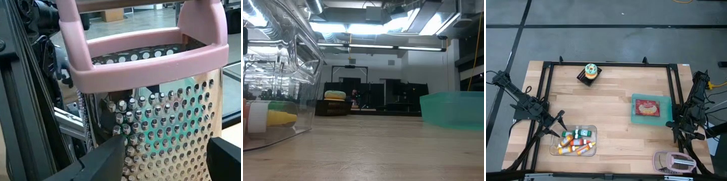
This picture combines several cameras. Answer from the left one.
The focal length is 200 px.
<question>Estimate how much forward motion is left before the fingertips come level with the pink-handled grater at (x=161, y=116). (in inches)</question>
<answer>1.3</answer>
